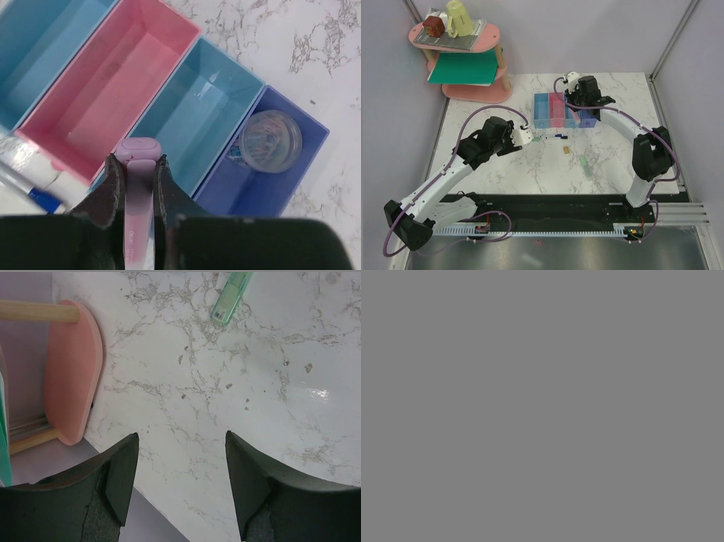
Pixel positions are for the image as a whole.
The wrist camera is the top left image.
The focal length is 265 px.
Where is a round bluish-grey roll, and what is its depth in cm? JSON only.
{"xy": [270, 139], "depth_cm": 25.3}
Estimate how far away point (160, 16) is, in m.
0.25
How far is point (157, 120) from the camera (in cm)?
29.4
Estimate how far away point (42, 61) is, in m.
0.29
